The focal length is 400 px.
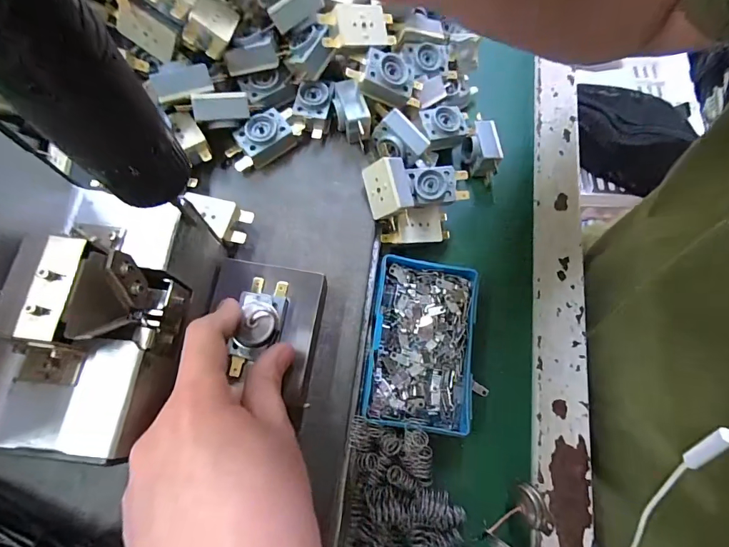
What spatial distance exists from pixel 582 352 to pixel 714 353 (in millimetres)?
76

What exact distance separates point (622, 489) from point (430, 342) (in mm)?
173

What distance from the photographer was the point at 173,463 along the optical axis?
0.153 m

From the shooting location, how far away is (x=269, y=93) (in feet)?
1.004

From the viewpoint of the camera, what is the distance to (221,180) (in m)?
0.300

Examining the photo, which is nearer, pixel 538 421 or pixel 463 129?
pixel 538 421

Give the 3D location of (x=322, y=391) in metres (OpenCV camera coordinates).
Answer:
(-0.027, 0.076, 0.260)

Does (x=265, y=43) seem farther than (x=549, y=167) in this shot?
No

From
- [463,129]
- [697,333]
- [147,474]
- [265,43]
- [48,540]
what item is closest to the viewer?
[147,474]

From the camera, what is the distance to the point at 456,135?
0.315m

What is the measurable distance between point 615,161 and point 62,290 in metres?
0.632

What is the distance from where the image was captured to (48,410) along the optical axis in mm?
175

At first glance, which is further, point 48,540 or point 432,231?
point 432,231

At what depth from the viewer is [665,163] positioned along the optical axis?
0.540m

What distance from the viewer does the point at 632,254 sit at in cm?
33.0

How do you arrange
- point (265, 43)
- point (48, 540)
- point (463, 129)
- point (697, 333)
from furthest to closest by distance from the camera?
1. point (463, 129)
2. point (265, 43)
3. point (697, 333)
4. point (48, 540)

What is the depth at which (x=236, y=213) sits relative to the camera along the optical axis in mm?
271

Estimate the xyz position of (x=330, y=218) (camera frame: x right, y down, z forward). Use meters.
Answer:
(-0.025, -0.040, 0.294)

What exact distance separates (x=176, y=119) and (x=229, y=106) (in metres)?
0.041

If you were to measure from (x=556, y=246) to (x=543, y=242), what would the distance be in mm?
11

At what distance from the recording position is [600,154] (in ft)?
1.814

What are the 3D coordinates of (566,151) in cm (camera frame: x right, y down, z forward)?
(17.8, -10.8, 35.5)

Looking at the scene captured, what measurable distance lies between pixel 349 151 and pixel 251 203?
85mm
